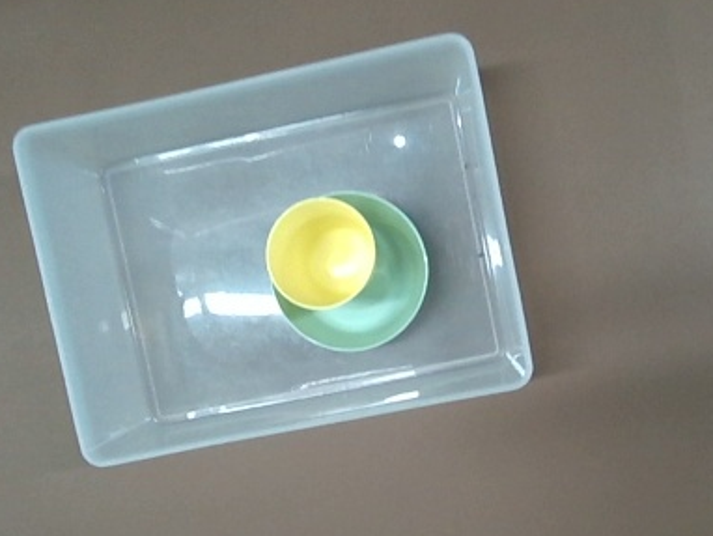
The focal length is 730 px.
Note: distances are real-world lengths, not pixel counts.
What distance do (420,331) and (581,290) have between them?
13.3 cm

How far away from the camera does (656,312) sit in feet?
1.820

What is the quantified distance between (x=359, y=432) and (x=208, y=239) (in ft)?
0.654

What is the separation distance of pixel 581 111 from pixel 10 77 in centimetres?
46.4

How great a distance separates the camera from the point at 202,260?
1.998 feet

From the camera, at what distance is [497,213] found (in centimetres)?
48.2

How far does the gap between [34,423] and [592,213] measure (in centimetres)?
49.1

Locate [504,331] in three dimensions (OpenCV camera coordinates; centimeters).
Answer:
(11.9, 5.1, 56.8)

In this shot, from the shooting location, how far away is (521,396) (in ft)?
1.861

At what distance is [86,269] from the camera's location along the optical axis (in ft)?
1.869

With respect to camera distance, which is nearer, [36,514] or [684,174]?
[684,174]

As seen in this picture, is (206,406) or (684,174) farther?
(206,406)

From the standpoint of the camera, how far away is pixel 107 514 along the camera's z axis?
610mm

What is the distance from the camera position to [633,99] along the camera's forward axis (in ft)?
1.853

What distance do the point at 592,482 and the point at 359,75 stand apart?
360mm

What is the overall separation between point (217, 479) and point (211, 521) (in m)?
0.037

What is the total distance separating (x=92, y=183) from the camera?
0.607 meters

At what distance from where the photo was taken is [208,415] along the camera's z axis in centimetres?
60.3

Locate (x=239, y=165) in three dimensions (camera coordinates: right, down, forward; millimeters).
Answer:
(-92, -81, 607)

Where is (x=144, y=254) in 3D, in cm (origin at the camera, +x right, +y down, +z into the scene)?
(-17.1, -0.9, 61.5)
